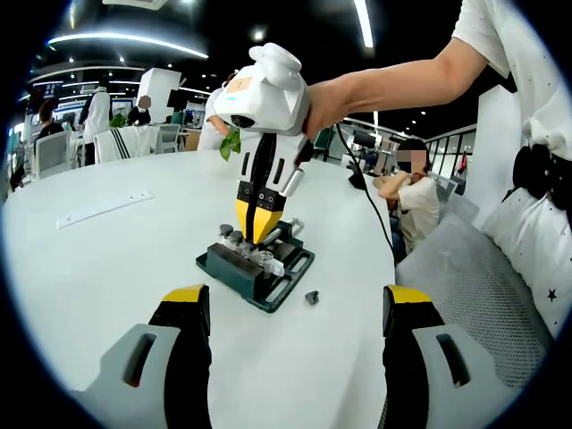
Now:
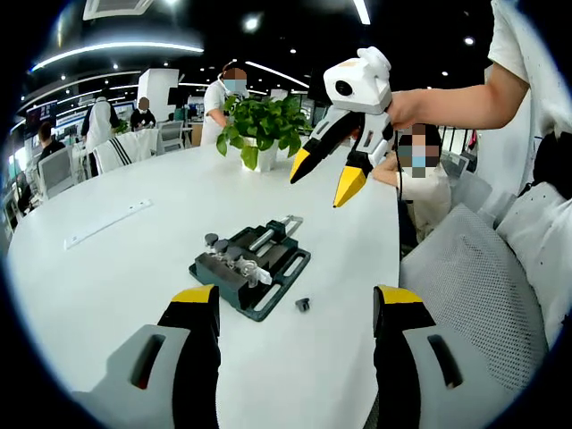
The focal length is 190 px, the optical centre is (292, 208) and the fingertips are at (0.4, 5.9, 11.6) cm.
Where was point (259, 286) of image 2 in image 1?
[272, 278]
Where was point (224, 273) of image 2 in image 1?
[238, 263]
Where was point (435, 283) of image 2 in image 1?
[431, 284]
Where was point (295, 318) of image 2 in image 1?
[304, 310]
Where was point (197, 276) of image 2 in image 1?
[205, 267]
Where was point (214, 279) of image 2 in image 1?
[227, 268]
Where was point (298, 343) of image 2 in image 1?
[309, 333]
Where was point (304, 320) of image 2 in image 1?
[313, 313]
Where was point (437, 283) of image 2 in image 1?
[432, 284]
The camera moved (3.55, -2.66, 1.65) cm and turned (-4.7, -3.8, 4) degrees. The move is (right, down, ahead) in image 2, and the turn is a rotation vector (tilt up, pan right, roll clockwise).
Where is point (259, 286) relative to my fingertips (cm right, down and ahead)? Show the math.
Match in image 1: (272, 278)
Lens distortion: too large to triangulate
Depth by eye ≈ 22.5 cm
Right of the camera ≈ -4.2 cm
Down from the camera ≈ 9.9 cm
From the fingertips = (right, down, depth) - fingertips = (-4.2, 9.9, 22.5) - (0.4, 5.9, 11.6) = (-4.6, 4.0, 10.9) cm
If I closed now, would that point be between the fingertips? no
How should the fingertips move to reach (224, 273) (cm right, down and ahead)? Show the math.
Match in image 1: (238, 263)
Lens distortion: too large to triangulate
Depth by eye ≈ 20.4 cm
Right of the camera ≈ -8.0 cm
Down from the camera ≈ 7.7 cm
From the fingertips = (right, down, depth) - fingertips = (-8.0, 7.7, 20.4) - (0.4, 5.9, 11.6) = (-8.4, 1.8, 8.8) cm
If I closed now, would that point be between the fingertips? no
